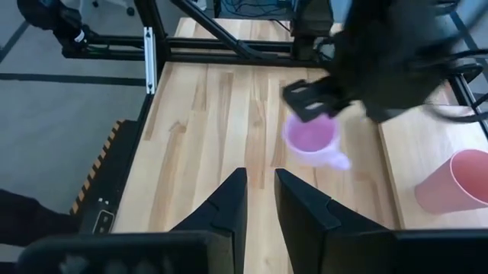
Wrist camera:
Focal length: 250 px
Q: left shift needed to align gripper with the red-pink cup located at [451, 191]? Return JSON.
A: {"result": false}
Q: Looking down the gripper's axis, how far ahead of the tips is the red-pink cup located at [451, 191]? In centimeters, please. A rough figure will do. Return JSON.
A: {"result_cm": 20}
